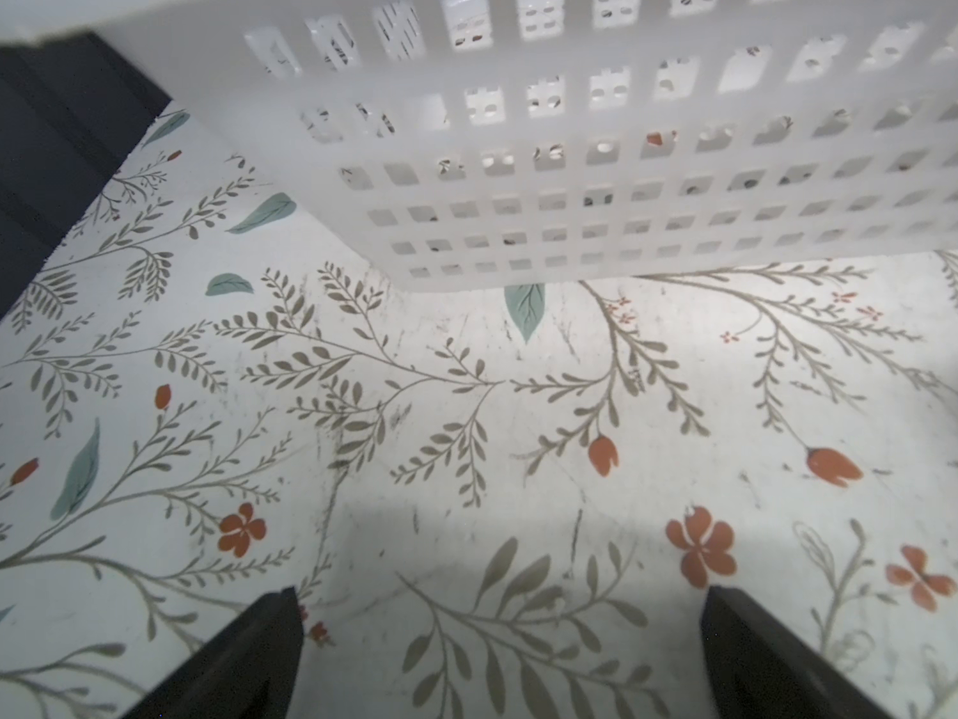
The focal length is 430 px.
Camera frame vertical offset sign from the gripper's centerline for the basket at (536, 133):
up
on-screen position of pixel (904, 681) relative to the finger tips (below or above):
below
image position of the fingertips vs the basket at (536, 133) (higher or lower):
lower
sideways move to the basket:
0.9 cm right
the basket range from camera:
9.1 cm
